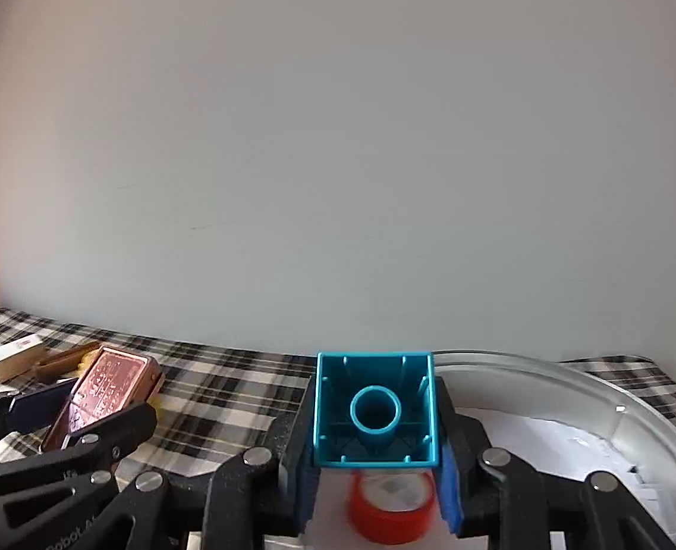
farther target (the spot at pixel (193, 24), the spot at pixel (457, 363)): The spot at pixel (193, 24)
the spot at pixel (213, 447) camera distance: 252 mm
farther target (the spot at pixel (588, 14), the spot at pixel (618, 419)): The spot at pixel (588, 14)
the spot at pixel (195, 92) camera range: 366 mm
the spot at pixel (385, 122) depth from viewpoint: 353 mm
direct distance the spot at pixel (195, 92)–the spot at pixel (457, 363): 400 mm
